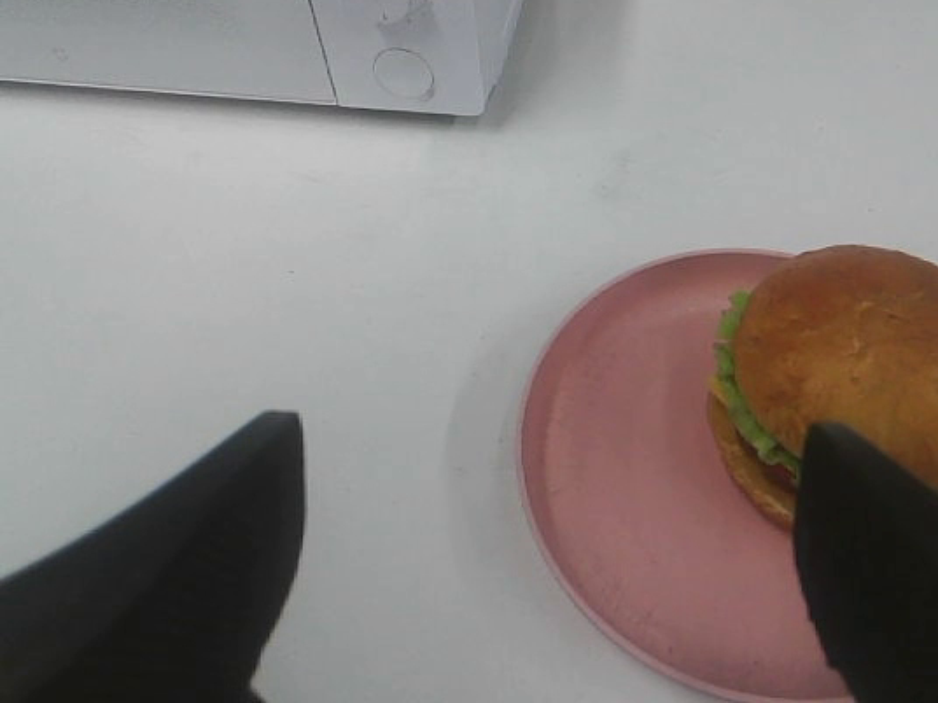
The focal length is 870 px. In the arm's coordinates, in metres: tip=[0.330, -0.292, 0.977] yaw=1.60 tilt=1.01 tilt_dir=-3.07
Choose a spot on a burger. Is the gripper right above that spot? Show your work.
Burger: at (867, 364)
Spot straight below the gripper: below the picture
Gap right in the picture ≈ 0.102 m
Gap up in the picture ≈ 0.104 m
Picture right, in the arm's axes = (cos(yaw), sin(yaw)) = (cos(1.60), sin(1.60)) = (-0.029, 1.000)
Picture up, in the arm's axes = (-sin(yaw), cos(yaw)) = (-1.000, -0.029)
Move = gap right × picture right + gap up × picture up = 0.102 × (-0.029, 1.000) + 0.104 × (-1.000, -0.029) = (-0.107, 0.099) m
Target = tip + move = (0.330, -0.292) + (-0.107, 0.099) = (0.223, -0.193) m
Length of the move = √((-0.107)² + 0.099²) = 0.146 m
Lined up (within 0.02 m)? 0.146 ≥ 0.02, so no
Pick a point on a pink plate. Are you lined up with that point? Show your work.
Pink plate: at (611, 460)
Spot straight below the gripper: below the picture
Gap right in the picture ≈ 0.013 m
Gap up in the picture ≈ 0.112 m
Picture right, in the arm's axes = (cos(yaw), sin(yaw)) = (cos(1.60), sin(1.60)) = (-0.029, 1.000)
Picture up, in the arm's axes = (-sin(yaw), cos(yaw)) = (-1.000, -0.029)
Move = gap right × picture right + gap up × picture up = 0.013 × (-0.029, 1.000) + 0.112 × (-1.000, -0.029) = (-0.112, 0.010) m
Target = tip + move = (0.330, -0.292) + (-0.112, 0.010) = (0.218, -0.282) m
Length of the move = √((-0.112)² + 0.010²) = 0.112 m
Lined up (within 0.02 m)? 0.112 ≥ 0.02, so no
